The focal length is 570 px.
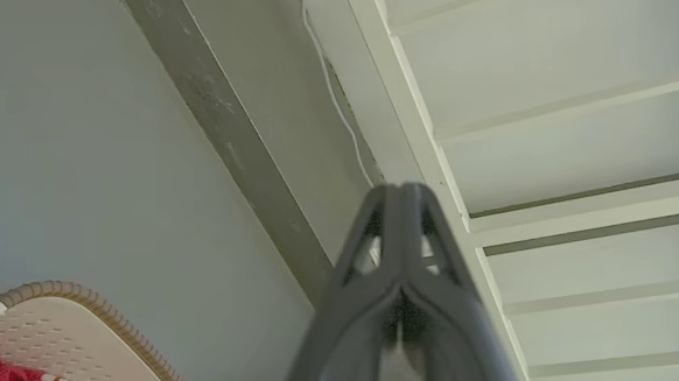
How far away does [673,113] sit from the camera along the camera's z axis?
0.963m

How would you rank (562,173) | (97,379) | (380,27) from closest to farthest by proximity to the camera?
1. (97,379)
2. (380,27)
3. (562,173)

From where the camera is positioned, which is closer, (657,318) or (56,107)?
(56,107)

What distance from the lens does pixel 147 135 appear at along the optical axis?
2.243ft

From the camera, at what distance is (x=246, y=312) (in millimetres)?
785

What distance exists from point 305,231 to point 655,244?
72.1 cm

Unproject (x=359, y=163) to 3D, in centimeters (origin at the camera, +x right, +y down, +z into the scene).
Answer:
(3.7, -5.1, 104.7)

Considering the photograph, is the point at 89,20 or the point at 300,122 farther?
the point at 300,122

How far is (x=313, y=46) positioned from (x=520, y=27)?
359mm

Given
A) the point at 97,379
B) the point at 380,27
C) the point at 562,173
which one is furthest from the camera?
the point at 562,173

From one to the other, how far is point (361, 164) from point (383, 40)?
290 millimetres

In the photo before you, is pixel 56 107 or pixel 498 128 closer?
pixel 56 107

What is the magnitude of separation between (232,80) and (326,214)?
26.6cm

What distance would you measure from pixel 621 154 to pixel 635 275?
27.8cm

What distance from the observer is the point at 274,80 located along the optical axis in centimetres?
82.7

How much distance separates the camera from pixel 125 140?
2.142 ft

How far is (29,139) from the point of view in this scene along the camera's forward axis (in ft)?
1.790

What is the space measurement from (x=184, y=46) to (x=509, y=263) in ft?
2.698

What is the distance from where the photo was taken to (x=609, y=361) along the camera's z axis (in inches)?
42.75

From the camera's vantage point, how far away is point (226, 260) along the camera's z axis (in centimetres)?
77.0

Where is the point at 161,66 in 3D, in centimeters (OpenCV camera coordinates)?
(-22.3, -15.7, 72.7)

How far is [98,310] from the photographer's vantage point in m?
0.417

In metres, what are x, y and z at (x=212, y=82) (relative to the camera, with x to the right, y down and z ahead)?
(-0.160, -0.138, 0.730)
